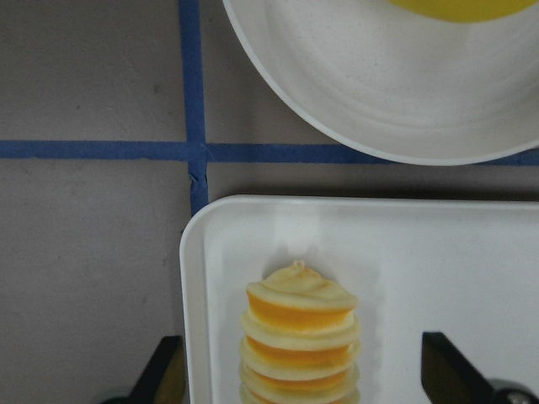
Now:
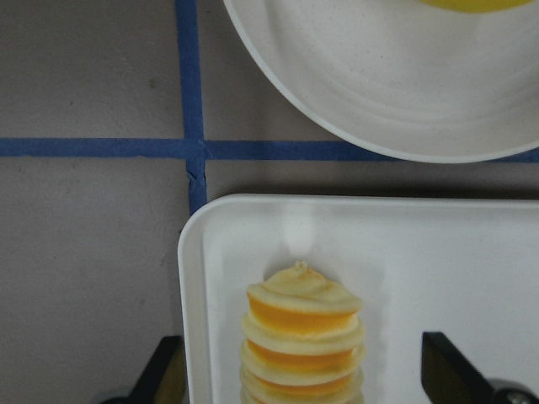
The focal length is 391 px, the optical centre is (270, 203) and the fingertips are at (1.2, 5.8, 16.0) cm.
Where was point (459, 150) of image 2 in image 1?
[449, 153]
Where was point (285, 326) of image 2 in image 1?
[284, 323]
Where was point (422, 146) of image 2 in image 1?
[414, 149]
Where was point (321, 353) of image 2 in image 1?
[318, 349]
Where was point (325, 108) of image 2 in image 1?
[322, 113]
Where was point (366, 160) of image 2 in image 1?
[361, 162]
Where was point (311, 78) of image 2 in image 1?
[309, 84]
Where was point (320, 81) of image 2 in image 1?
[317, 87]
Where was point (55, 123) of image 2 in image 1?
[62, 126]
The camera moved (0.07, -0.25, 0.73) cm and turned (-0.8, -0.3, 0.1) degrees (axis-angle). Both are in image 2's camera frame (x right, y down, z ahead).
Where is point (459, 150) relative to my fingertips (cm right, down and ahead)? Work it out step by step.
Match in image 1: (449, 153)
Lens distortion: small
With the camera's turn undone = (449, 153) rotated by (0.8, 0.3, -0.1) degrees = (452, 147)
Disparity in x = 452 - 459 = -7 px, too small to triangulate
Depth by eye ≈ 16.8 cm
Right of the camera = (x - centre x) * depth / focal length = (459 - 270) * 16.8 / 391 = 8.1 cm
Down from the camera = (y - centre y) * depth / focal length = (150 - 203) * 16.8 / 391 = -2.3 cm
Offset = (right, down, depth) - fingertips = (8.1, -2.3, 16.8) - (1.2, 5.8, 16.0) = (6.9, -8.1, 0.8) cm
Between the fingers? no
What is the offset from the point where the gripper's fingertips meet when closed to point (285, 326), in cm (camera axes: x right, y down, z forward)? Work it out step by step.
Match in image 1: (284, 323)
Lens distortion: small
With the camera's turn undone = (284, 323) rotated by (0.8, 0.3, -0.1) degrees = (286, 317)
Disparity in y = 317 - 326 = -9 px, too small to triangulate
Depth by eye ≈ 18.6 cm
Right of the camera = (x - centre x) * depth / focal length = (285 - 270) * 18.6 / 391 = 0.7 cm
Down from the camera = (y - centre y) * depth / focal length = (326 - 203) * 18.6 / 391 = 5.9 cm
Offset = (right, down, depth) - fingertips = (0.7, 5.9, 18.6) - (1.2, 5.8, 16.0) = (-0.5, 0.1, 2.6) cm
Between the fingers? no
